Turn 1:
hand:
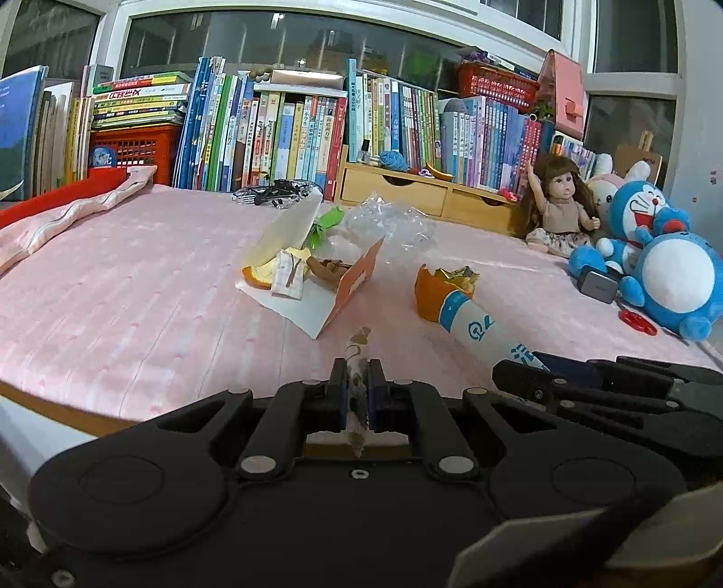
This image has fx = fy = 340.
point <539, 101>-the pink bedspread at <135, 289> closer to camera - the pink bedspread at <135, 289>
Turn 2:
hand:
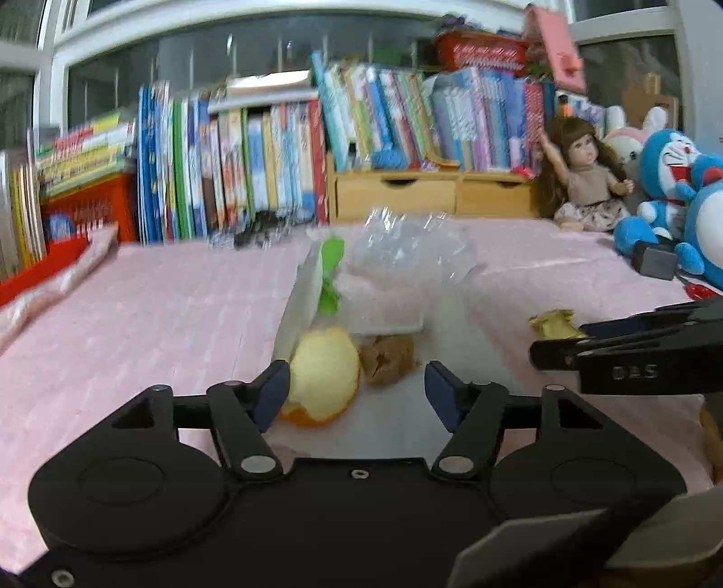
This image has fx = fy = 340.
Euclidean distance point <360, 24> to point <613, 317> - 87 cm
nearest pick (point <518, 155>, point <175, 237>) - point <175, 237>
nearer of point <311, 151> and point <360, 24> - point <311, 151>
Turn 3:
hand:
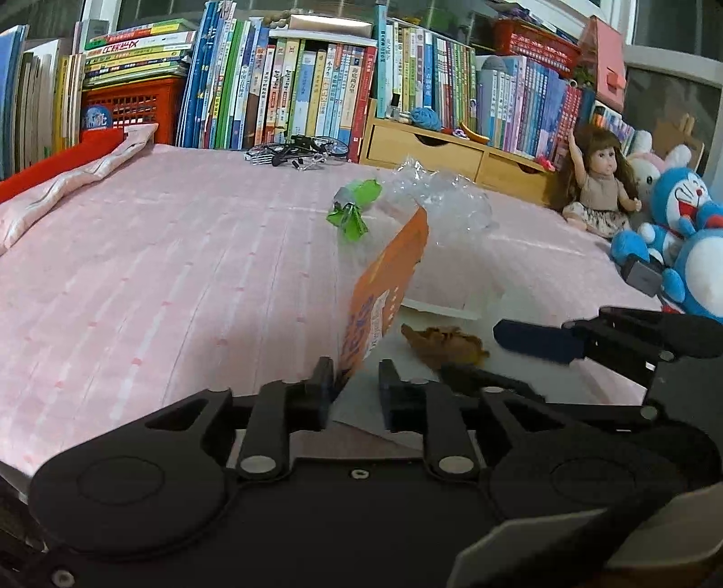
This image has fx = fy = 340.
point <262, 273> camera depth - 24 cm
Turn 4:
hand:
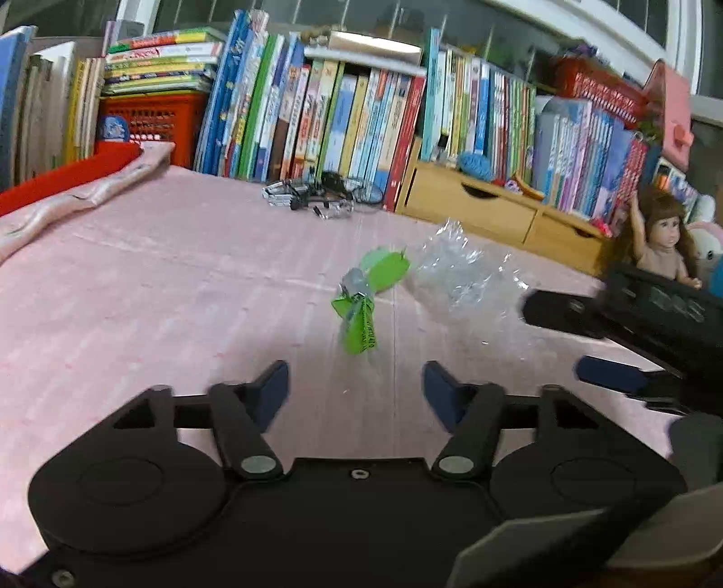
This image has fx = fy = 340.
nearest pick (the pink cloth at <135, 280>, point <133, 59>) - the pink cloth at <135, 280>
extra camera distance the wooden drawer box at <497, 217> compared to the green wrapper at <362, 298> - 32 cm
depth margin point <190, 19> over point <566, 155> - 12 cm
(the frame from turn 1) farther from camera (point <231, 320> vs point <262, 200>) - point <262, 200>
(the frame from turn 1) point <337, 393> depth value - 10 cm
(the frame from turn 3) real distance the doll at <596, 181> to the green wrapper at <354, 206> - 59 cm
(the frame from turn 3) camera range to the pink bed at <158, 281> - 21 cm
